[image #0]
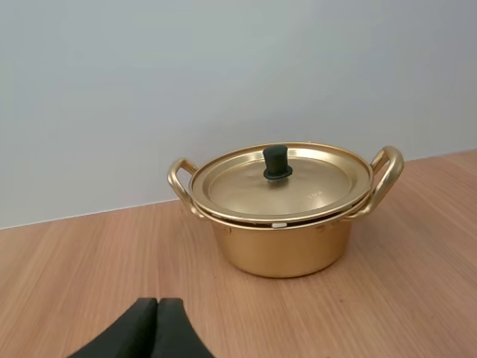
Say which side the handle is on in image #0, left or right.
right

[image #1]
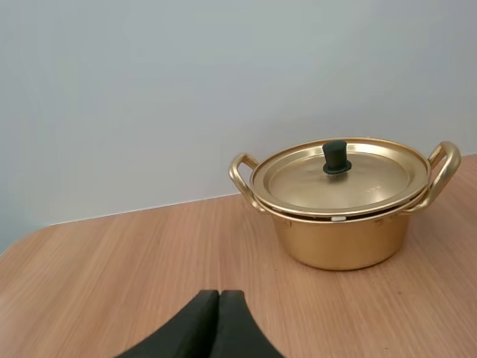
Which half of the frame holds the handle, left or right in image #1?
right

